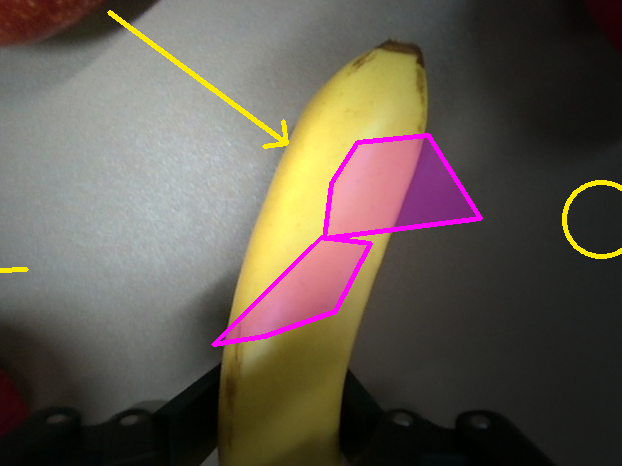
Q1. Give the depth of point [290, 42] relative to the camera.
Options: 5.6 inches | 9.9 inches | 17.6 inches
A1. 5.6 inches

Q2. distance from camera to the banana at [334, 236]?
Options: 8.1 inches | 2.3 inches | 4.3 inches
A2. 4.3 inches

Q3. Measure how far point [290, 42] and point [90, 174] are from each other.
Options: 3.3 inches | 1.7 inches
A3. 3.3 inches

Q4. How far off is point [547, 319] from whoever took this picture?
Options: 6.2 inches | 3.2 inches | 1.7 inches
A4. 6.2 inches

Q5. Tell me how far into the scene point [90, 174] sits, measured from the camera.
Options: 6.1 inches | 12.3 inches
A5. 6.1 inches

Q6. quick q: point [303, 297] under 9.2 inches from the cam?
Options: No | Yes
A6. Yes

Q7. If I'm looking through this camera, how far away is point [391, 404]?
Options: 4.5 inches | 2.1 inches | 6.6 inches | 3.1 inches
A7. 6.6 inches

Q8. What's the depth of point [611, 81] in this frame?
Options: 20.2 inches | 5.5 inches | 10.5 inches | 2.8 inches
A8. 5.5 inches

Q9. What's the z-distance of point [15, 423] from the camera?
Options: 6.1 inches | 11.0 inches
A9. 6.1 inches

